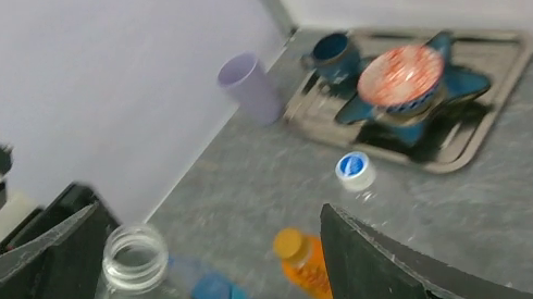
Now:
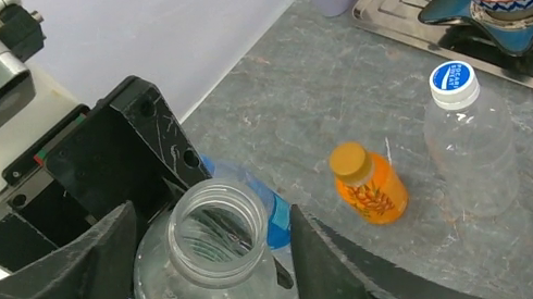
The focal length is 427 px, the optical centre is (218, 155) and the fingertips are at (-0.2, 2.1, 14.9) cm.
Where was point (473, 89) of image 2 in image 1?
[370, 173]
